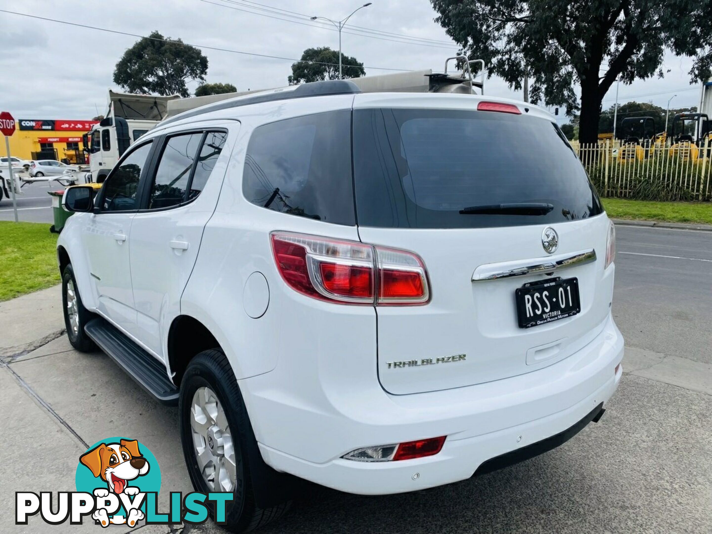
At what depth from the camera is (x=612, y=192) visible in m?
18.6

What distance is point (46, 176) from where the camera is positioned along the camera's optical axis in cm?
3706

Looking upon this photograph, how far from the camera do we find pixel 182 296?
2.68 meters

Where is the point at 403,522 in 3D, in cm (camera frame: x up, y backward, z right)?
(-117, -263, 22)

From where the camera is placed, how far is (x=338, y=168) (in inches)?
83.4

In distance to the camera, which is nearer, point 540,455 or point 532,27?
point 540,455

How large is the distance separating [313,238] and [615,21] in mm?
21351

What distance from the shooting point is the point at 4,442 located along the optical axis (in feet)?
11.3

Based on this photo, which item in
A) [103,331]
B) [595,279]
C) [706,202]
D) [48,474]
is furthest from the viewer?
[706,202]

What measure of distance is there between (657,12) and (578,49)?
244 cm

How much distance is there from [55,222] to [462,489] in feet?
35.3

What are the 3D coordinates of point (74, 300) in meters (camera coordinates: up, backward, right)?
(-0.29, -4.85, -2.38)

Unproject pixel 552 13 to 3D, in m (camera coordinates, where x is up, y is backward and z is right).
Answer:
(7.78, -17.62, 6.03)

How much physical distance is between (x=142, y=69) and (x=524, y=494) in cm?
6273

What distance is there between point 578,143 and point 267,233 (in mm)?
21690

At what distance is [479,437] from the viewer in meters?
2.06

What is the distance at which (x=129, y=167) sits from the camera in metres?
3.89

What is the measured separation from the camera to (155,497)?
112 inches

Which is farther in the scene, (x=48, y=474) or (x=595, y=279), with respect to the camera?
(x=48, y=474)

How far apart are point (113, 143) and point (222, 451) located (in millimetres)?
17465

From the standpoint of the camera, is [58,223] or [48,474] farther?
[58,223]

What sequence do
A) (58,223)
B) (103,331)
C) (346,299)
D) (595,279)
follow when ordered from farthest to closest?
(58,223), (103,331), (595,279), (346,299)

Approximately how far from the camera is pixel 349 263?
197cm
